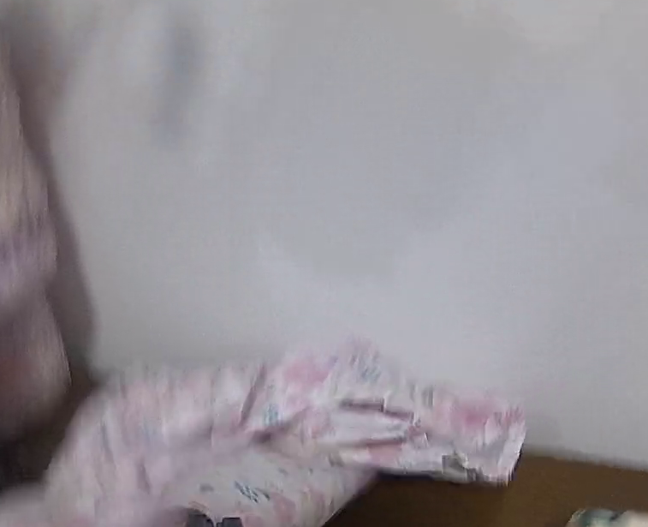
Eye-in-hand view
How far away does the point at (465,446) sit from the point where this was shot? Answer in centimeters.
roughly 35.1 cm

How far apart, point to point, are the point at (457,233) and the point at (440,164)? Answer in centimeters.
roughly 3.7 cm

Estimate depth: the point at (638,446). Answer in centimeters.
roughly 34.2 cm

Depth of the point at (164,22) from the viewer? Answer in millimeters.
roughly 309 mm

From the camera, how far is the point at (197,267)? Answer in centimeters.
roughly 37.4 cm

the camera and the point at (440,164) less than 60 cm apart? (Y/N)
Y

